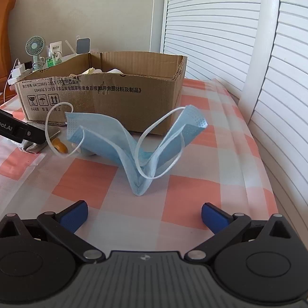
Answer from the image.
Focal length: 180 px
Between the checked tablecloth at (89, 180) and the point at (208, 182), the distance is 12.3 centimeters.
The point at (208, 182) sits 17.6 centimeters from the camera.
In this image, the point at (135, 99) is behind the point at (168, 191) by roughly 2.9 centimeters.
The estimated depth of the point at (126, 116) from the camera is 21.3 centimeters.
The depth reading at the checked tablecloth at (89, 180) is 17.3 centimeters.
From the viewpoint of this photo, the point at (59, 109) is 22.4 centimeters away.
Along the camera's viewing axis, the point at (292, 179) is 24.2 centimeters out.
